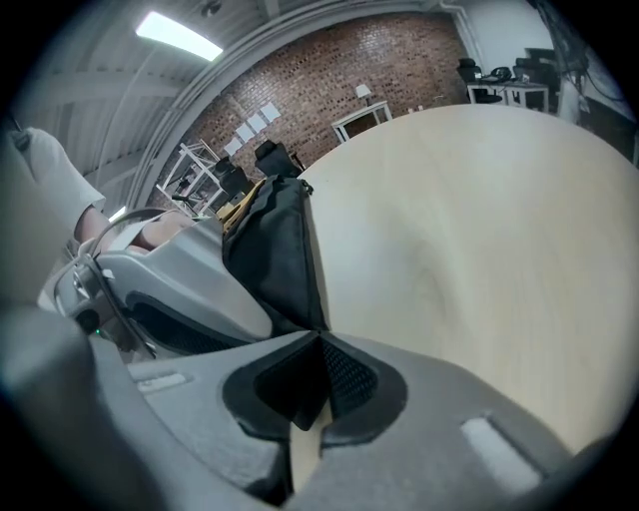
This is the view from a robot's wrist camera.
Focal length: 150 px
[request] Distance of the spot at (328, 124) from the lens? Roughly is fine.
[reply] It's about 207 centimetres away.
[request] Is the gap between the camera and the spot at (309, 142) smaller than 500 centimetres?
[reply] yes
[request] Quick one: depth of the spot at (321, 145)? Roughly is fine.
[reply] I'd estimate 231 centimetres.
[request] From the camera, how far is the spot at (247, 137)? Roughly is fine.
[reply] Looks like 203 centimetres.
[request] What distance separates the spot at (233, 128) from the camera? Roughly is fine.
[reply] The camera is 187 centimetres from the spot at (233, 128).
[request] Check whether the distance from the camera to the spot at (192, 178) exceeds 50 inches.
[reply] yes
